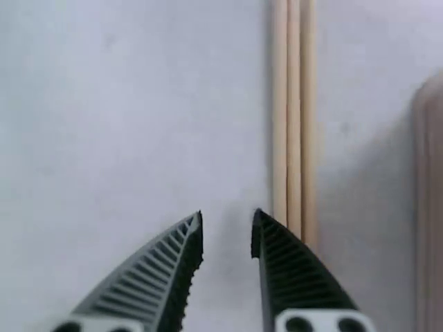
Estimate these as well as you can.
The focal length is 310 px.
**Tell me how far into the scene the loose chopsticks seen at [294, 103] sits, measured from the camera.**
13.8 cm.

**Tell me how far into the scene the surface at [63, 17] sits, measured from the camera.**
14.3 cm.

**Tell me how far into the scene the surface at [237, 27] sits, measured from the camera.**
13.9 cm.

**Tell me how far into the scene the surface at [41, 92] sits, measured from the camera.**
14.5 cm.

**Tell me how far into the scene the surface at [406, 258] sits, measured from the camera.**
14.2 cm.

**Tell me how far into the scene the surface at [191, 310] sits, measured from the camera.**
14.9 cm.

